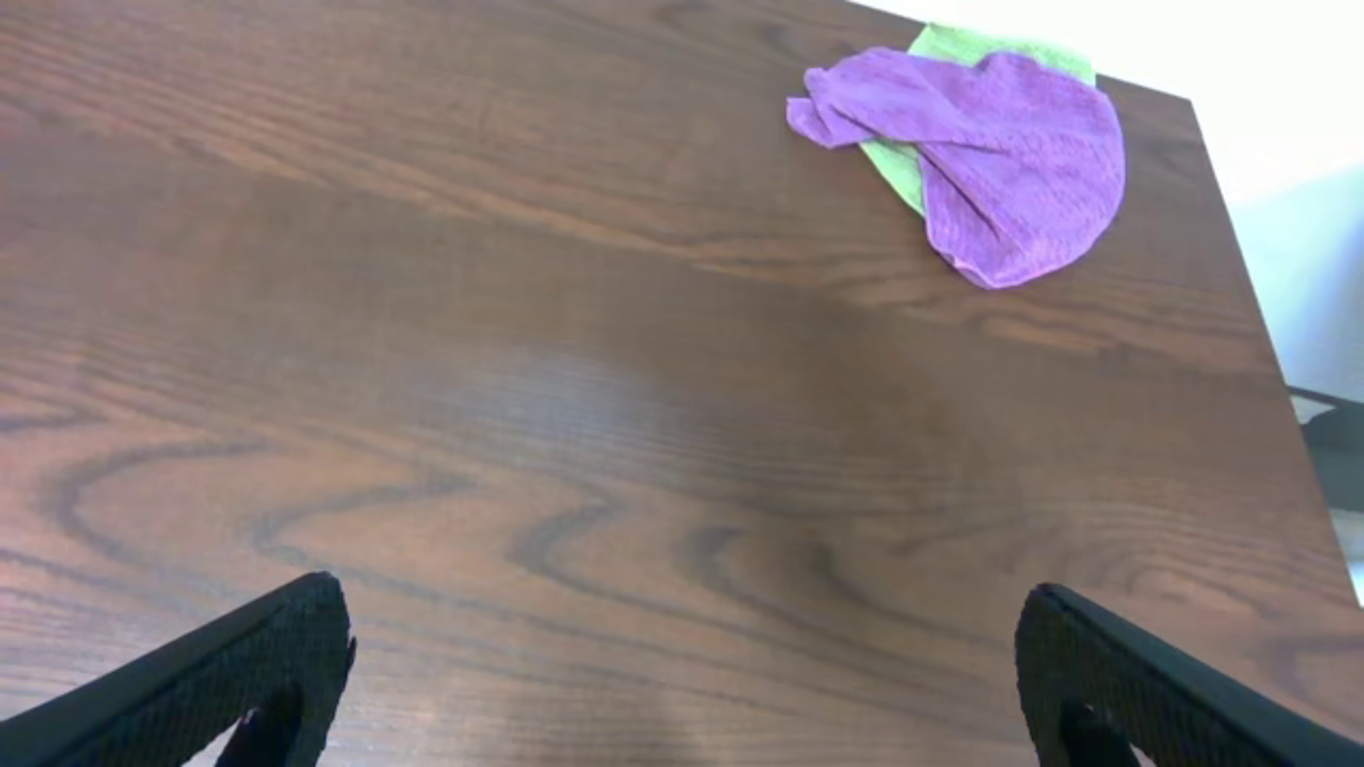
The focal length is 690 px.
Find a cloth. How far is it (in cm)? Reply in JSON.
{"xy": [1011, 128], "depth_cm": 55.3}
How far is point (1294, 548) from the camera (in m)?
0.490
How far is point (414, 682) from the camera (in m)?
0.342
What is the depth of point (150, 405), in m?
0.371
